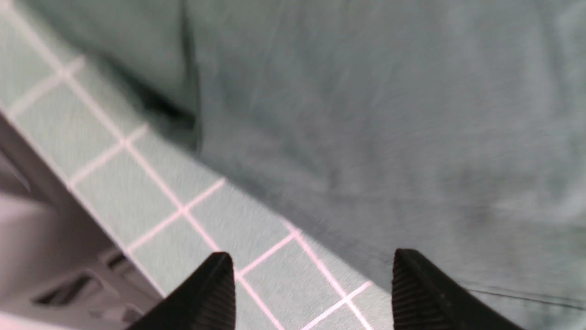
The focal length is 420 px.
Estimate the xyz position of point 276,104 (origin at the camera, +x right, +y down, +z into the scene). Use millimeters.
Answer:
(-9, -31, 219)

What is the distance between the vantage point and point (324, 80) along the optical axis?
219 mm

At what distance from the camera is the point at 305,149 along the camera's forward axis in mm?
222

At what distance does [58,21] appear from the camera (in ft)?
0.697

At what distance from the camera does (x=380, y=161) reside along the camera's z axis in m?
0.223

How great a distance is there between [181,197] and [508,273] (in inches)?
7.28

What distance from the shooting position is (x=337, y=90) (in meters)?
0.219

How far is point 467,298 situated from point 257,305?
0.538ft

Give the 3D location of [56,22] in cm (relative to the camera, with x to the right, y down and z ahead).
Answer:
(-11.7, -7.0, 21.3)

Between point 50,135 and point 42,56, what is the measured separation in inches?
1.55

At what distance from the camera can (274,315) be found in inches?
9.21

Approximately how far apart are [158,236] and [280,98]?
98mm

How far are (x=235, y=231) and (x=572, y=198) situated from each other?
0.608 feet

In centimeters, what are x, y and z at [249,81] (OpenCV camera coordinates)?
(-2.2, -4.3, 21.8)

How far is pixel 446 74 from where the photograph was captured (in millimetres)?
221

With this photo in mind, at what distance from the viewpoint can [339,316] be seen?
23.5 centimetres

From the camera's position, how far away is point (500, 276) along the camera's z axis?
0.233 metres

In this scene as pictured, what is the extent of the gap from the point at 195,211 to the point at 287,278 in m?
0.062
